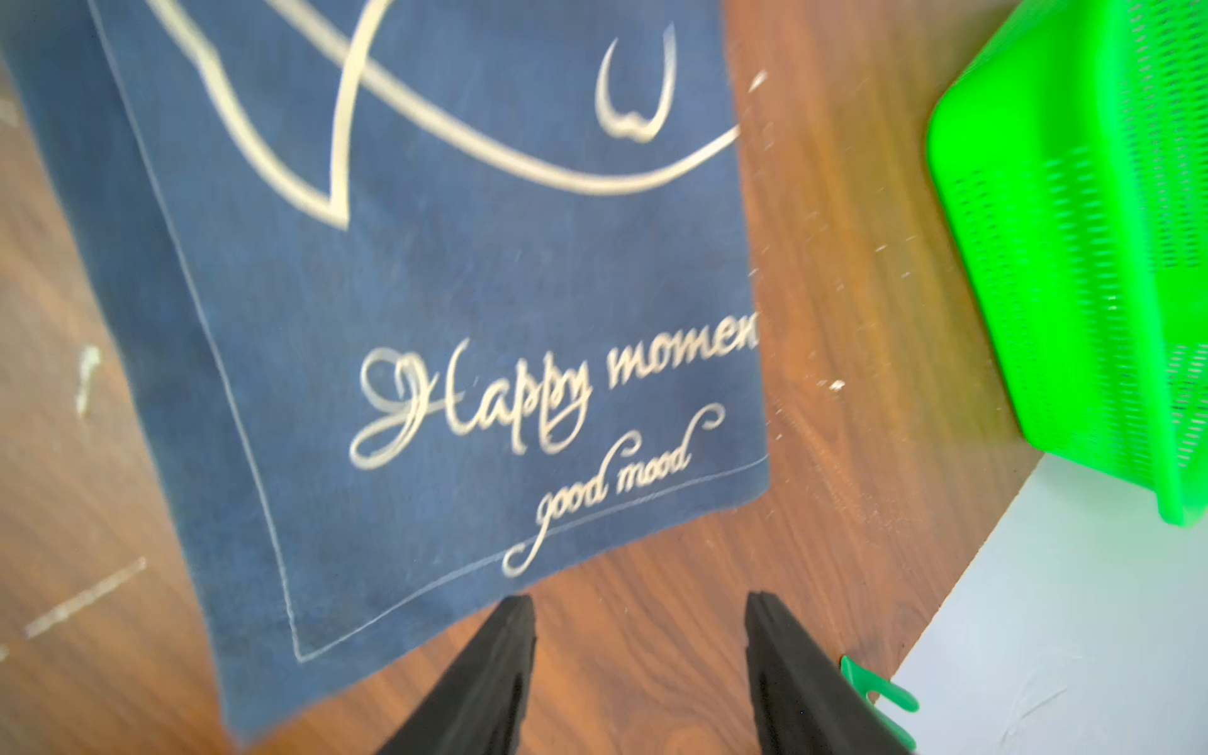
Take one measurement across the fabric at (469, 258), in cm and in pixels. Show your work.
Physical span ~ 24.0 cm
Opposite edges: (126, 373), (736, 169)
Apparent span = sqrt((736 - 126)**2 + (373 - 169)**2) = 643 px
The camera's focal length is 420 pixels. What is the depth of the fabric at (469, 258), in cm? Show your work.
Distance from the camera = focal length * physical span / apparent span = 420 * 24.0 / 643 = 15.7 cm
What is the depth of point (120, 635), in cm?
12.9
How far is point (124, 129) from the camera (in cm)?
11.2
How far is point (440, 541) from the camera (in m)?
0.16
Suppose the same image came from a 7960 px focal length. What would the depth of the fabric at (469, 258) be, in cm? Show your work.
Distance from the camera = focal length * physical span / apparent span = 7960 * 24.0 / 643 = 297.1 cm
